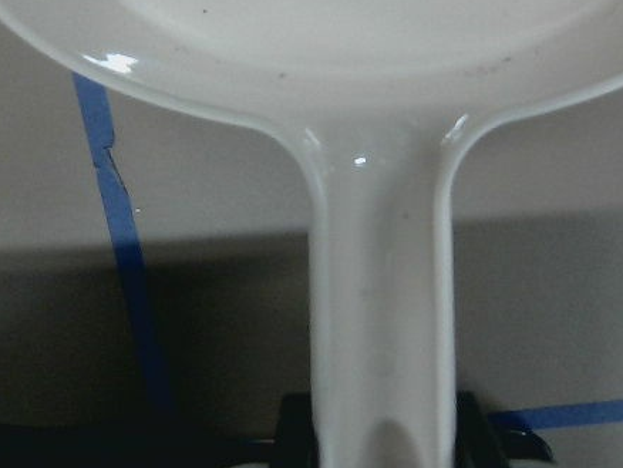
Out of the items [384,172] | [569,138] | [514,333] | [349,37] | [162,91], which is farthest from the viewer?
[514,333]

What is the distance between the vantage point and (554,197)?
225 mm

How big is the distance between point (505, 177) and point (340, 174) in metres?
0.099

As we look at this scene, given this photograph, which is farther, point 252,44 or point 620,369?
point 620,369

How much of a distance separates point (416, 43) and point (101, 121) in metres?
0.109

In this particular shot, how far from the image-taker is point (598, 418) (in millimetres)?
254

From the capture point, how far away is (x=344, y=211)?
14.2 centimetres

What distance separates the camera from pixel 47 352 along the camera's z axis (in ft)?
0.836

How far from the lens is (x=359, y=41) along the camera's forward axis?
0.190m

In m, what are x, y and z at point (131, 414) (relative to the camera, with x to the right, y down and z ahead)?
(-0.070, 0.070, 0.263)

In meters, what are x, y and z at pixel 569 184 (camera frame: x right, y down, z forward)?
(0.089, -0.017, 0.224)

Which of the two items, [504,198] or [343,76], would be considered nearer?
[343,76]

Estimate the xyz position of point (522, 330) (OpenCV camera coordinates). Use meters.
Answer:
(0.078, 0.036, 0.243)

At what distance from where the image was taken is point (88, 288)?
0.245m

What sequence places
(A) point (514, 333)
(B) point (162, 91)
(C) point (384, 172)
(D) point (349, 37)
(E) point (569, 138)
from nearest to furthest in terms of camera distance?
(C) point (384, 172) → (B) point (162, 91) → (D) point (349, 37) → (E) point (569, 138) → (A) point (514, 333)

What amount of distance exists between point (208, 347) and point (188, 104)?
112mm

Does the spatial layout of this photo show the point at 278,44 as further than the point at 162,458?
No

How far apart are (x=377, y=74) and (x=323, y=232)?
65 mm

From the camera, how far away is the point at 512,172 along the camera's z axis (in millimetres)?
223

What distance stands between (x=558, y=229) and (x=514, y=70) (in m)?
0.075

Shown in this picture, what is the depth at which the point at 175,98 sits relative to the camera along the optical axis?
0.560 feet

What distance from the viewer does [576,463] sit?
26.2cm
